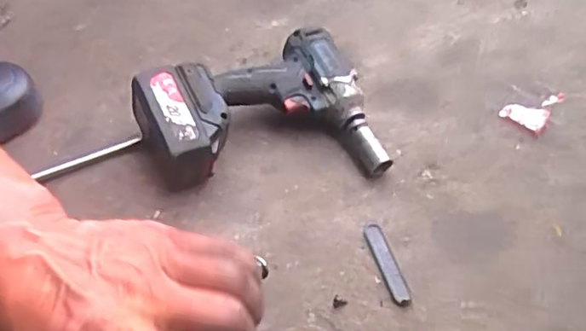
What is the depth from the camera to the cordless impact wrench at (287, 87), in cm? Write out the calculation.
Edges: (132, 87), (363, 103)
Actual size across the line of sight ≈ 25.7 cm
Size in the image = sqrt((363 - 132)^2 + (103 - 87)^2) = 232 px
Focal length ≈ 590 px
Distance = focal length * actual size / size in the image = 590 * 25.7 / 232 = 65.4 cm
